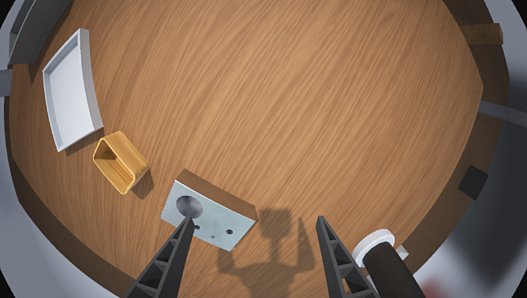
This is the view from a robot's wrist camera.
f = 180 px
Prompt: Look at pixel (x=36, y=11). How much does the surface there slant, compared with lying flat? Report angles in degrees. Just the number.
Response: 90

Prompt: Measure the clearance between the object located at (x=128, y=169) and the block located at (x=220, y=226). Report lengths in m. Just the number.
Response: 0.04

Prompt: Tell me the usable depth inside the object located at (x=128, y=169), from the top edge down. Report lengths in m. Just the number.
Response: 0.03

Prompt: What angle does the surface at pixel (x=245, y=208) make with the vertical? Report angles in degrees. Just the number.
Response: 0

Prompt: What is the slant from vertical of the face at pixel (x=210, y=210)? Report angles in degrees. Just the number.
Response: 90

